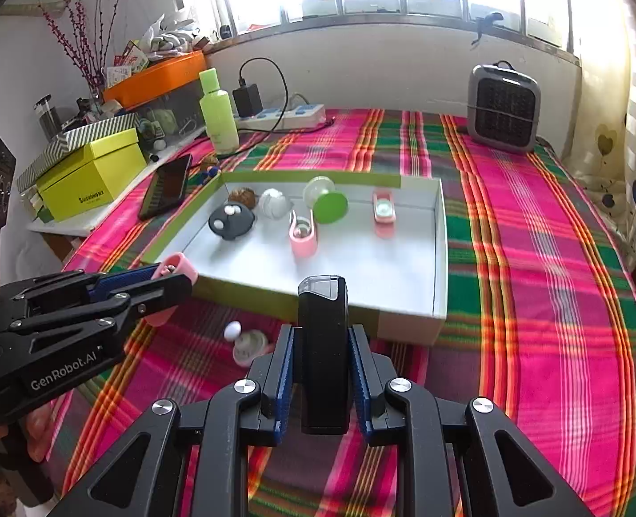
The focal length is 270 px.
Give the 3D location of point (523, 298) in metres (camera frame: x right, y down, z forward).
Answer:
(0.161, 0.030, 0.168)

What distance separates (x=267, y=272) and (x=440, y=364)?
5.91 inches

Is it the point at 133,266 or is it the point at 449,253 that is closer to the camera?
the point at 449,253

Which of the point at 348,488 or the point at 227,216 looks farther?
the point at 227,216

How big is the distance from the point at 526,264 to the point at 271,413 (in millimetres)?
232

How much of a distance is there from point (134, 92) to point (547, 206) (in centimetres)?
81.2

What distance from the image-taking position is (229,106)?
0.39 m

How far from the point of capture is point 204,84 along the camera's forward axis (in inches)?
13.70

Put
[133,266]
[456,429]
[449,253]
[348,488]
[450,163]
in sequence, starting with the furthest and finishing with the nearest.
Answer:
[450,163] → [133,266] → [449,253] → [348,488] → [456,429]

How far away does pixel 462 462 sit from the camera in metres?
0.06

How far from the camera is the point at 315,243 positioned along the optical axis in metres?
0.23

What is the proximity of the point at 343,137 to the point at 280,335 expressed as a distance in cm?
37.8

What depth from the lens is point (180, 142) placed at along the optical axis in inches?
22.62

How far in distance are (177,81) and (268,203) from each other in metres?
0.50

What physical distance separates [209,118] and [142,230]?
215mm

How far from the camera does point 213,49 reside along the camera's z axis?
531 mm

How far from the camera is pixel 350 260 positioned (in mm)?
220

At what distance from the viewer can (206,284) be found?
18.8 cm

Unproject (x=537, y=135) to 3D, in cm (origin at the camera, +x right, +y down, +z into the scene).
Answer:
(44.2, -25.2, 37.7)

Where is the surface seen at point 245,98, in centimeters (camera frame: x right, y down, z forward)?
(-14.5, -32.1, 46.6)

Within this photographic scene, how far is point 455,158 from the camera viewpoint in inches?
12.80

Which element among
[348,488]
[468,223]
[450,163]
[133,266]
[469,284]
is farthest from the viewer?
[450,163]

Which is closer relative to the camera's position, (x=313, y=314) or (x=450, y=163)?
(x=313, y=314)
